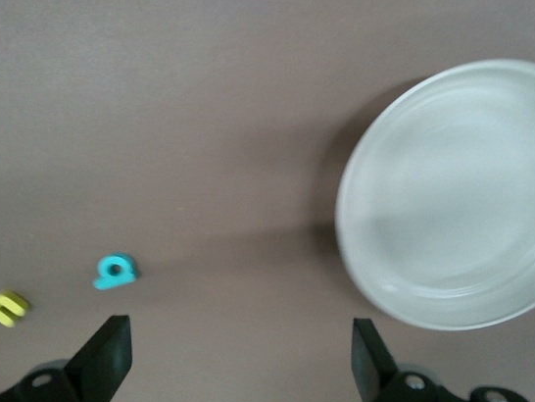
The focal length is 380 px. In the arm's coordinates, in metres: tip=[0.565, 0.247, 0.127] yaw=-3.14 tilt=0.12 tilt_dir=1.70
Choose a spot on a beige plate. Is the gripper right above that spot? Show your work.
Beige plate: at (463, 197)
Spot straight below the gripper: (251, 226)
Gap right in the image ≈ 0.160 m
Gap up in the image ≈ 0.023 m
Image right, in the arm's axes = (cos(yaw), sin(yaw)) = (cos(-3.14), sin(-3.14)) = (-1.000, -0.002)
Image up, in the arm's axes = (-sin(yaw), cos(yaw)) = (0.002, -1.000)
Move = gap right × image right + gap up × image up = 0.160 × (-1.000, -0.002) + 0.023 × (0.002, -1.000) = (-0.160, -0.023) m
Goal = tip + move = (0.565, 0.247) + (-0.160, -0.023) = (0.405, 0.224) m
Distance to move = √((-0.160)² + (-0.023)²) = 0.162 m
Lined up (within 0.02 m)? 0.162 ≥ 0.02, so no
